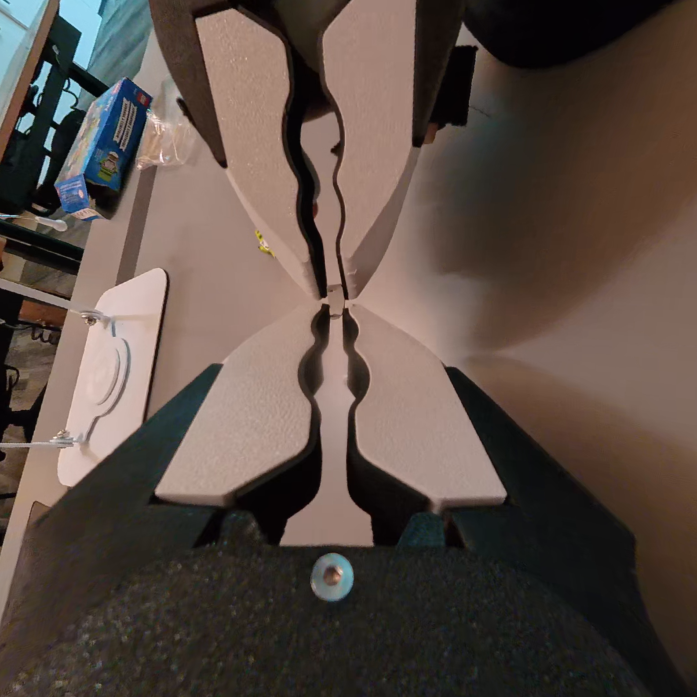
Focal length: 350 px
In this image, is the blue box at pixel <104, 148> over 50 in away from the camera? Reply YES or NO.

NO

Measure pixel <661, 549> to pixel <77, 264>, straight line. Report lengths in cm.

223.5 cm

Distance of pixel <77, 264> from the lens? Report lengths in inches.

67.9 in

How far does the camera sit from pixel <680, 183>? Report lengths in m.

0.143 m

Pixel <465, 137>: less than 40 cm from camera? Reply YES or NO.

YES

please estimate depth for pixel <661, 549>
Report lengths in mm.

127 mm

